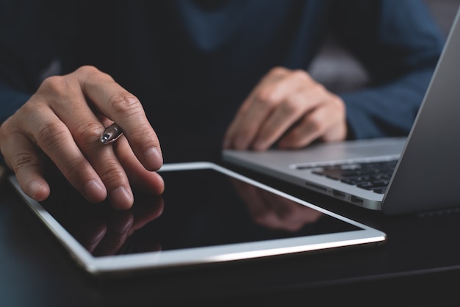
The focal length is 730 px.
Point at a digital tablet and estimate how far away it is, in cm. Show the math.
Position in the image: (192, 224)
Opposite edges: (45, 224), (383, 233)
Span in the image = √((383 - 45)² + (233 - 224)²) = 338 px
Actual span ≈ 19.9 cm
Distance from the camera = focal length · actual span / span in the image = 730 · 19.9 / 338 = 43.0 cm
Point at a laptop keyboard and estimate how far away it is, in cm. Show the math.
Position in the image: (361, 174)
Opposite edges: (312, 171), (391, 175)
Span in the image = √((391 - 312)² + (175 - 171)²) = 79 px
Actual span ≈ 6.0 cm
Distance from the camera = focal length · actual span / span in the image = 730 · 6.0 / 79 = 55.4 cm
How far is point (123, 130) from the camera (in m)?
0.479
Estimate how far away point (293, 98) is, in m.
0.720
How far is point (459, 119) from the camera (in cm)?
43.4
